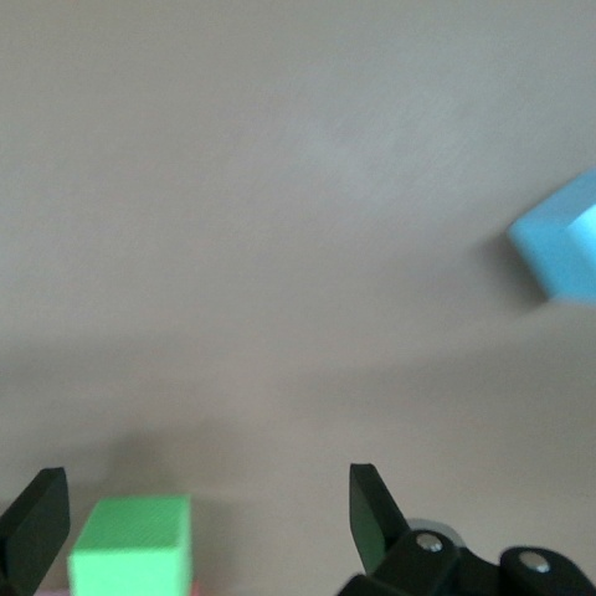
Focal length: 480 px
A mislabeled point sits on the light blue block seen at (576, 239) although it was supposed to mark the green block seen at (132, 551). Is the mistake an offset to the right or left?
=> right
Suppose the light blue block seen at (576, 239) leans over sideways onto the green block seen at (132, 551). Which side of the light blue block seen at (576, 239) should be propped, left or right, camera's view?
=> left
Does a band rising from the image's bottom edge touch the green block seen at (132, 551) before it touches the light blue block seen at (576, 239)?
=> yes
